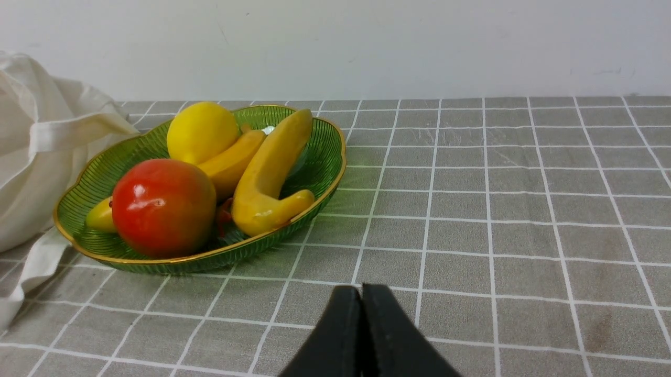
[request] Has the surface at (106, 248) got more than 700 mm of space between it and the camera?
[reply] Nope
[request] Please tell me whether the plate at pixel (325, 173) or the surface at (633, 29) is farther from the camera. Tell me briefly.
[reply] That would be the surface at (633, 29).
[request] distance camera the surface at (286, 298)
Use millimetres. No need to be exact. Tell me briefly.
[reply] I'd say 335 mm.
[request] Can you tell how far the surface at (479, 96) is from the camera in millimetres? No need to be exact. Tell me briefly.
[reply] Around 585 mm.
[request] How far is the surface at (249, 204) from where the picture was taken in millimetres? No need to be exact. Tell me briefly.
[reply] That's 362 mm.
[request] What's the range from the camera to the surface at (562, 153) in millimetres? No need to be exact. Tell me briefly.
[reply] Approximately 471 mm.
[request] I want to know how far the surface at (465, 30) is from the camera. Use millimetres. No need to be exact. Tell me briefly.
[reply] Depth: 534 mm.
